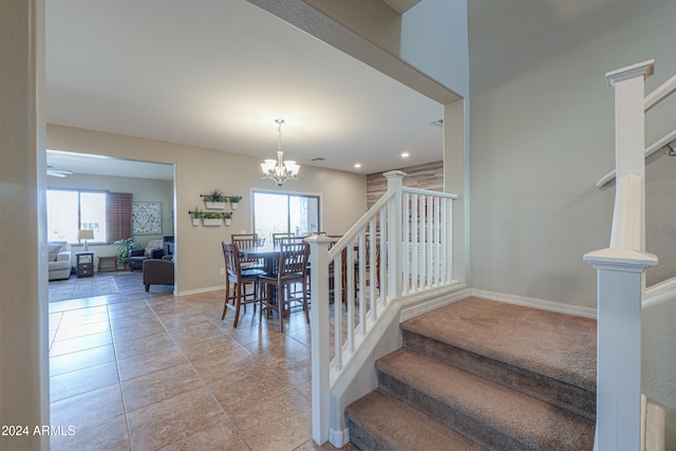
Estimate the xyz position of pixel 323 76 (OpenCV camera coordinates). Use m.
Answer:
(-0.14, -1.49, 2.70)

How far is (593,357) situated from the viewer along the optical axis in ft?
4.57

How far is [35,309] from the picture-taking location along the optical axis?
2.39 feet

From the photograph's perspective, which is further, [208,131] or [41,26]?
[208,131]

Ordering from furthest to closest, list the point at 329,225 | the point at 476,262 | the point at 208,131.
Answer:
the point at 329,225, the point at 208,131, the point at 476,262

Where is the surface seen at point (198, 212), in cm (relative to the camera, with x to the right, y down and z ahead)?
(-259, -24, 500)

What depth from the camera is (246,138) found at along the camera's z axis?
458 centimetres

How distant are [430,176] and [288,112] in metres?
4.21

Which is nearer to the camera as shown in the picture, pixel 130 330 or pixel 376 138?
pixel 130 330

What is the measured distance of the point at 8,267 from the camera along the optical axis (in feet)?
2.25

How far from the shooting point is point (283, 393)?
6.49 ft

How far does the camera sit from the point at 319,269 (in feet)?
5.05

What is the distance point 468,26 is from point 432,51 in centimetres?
83

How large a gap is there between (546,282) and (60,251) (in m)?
9.43

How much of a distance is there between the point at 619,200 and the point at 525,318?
1.32 m

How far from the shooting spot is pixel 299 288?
556cm

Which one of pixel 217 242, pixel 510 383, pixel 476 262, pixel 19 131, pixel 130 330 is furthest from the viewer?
pixel 217 242

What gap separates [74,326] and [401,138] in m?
5.39

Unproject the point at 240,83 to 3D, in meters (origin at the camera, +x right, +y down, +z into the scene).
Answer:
(-1.01, -1.47, 2.79)

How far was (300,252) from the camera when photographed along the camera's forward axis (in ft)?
10.7

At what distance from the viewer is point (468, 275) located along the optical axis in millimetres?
2635

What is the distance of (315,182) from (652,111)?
5.81 metres
